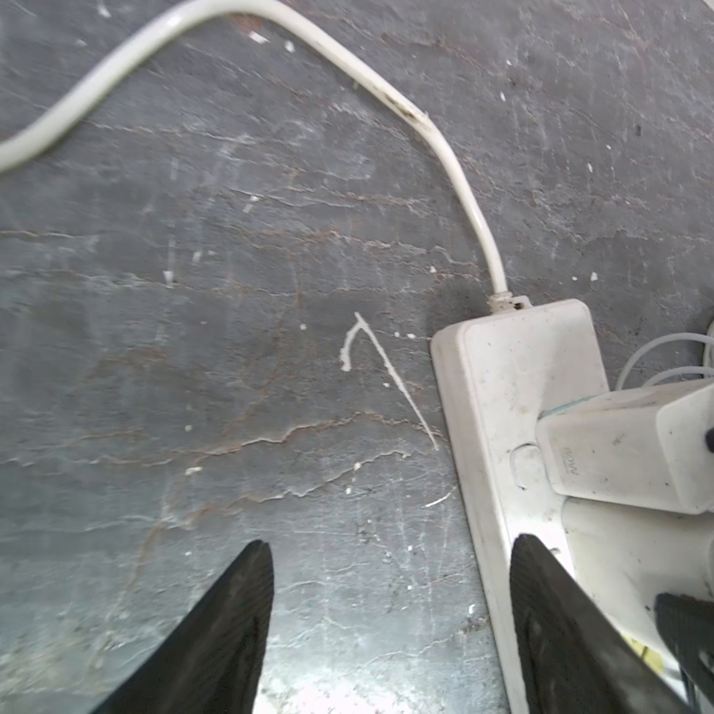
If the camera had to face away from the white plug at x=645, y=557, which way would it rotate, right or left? left
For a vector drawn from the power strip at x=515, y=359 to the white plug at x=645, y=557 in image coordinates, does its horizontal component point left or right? right
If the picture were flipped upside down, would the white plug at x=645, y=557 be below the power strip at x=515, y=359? no
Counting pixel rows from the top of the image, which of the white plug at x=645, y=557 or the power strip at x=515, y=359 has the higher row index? the white plug
